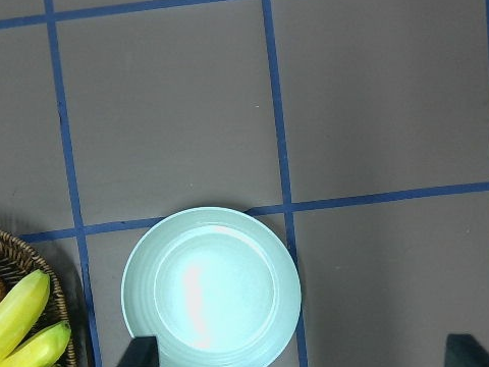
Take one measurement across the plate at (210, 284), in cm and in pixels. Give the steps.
Physical span ≈ 19.6 cm
Opposite edges: (152, 227), (271, 361)
Span in pixels = √((271 - 152)² + (361 - 227)²) = 179 px
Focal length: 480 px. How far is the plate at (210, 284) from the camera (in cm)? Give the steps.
Distance from the camera = focal length · physical span / span in pixels = 480 · 19.6 / 179 = 52.6 cm
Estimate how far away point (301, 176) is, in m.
0.529
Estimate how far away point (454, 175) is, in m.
0.528
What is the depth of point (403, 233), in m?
0.534
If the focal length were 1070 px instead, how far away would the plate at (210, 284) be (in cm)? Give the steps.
Distance from the camera = focal length · physical span / span in pixels = 1070 · 19.6 / 179 = 117.2 cm
